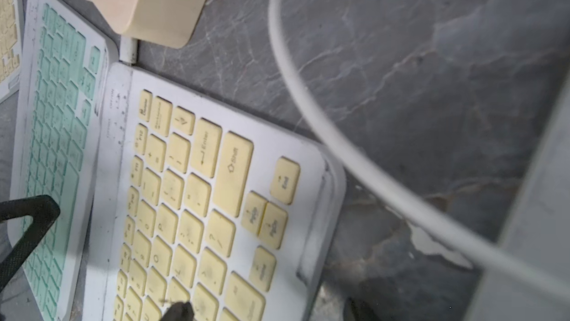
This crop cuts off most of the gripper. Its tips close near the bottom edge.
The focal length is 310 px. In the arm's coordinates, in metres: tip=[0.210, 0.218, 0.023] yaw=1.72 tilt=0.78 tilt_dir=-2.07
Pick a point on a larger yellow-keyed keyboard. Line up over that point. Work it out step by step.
Larger yellow-keyed keyboard: pixel (230, 191)
Spot straight below the gripper: (293, 299)
Offset right in the image ≈ -0.029 m
Offset up in the image ≈ 0.032 m
Image right, in the arm's axes = (cos(yaw), sin(yaw)) = (cos(1.72), sin(1.72)) = (-0.149, 0.989)
Image up, in the arm's axes = (-sin(yaw), cos(yaw)) = (-0.989, -0.149)
Move = offset right × image right + offset up × image up = -0.029 × (-0.149, 0.989) + 0.032 × (-0.989, -0.149) = (-0.027, -0.033) m
Goal = tip + move = (0.210, 0.218) + (-0.027, -0.033) = (0.183, 0.185) m
Distance to move = √((-0.027)² + (-0.033)²) = 0.043 m
Lined up before the move (within 0.02 m)? 0.043 ≥ 0.02, so no
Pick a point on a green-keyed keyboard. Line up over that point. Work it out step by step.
Green-keyed keyboard: pixel (69, 65)
Spot straight below the gripper: (293, 299)
Offset right in the image ≈ -0.180 m
Offset up in the image ≈ 0.095 m
Image right, in the arm's axes = (cos(yaw), sin(yaw)) = (cos(1.72), sin(1.72)) = (-0.149, 0.989)
Image up, in the arm's axes = (-sin(yaw), cos(yaw)) = (-0.989, -0.149)
Move = offset right × image right + offset up × image up = -0.180 × (-0.149, 0.989) + 0.095 × (-0.989, -0.149) = (-0.067, -0.192) m
Goal = tip + move = (0.210, 0.218) + (-0.067, -0.192) = (0.143, 0.026) m
Distance to move = √((-0.067)² + (-0.192)²) = 0.203 m
Lined up before the move (within 0.02 m)? 0.203 ≥ 0.02, so no
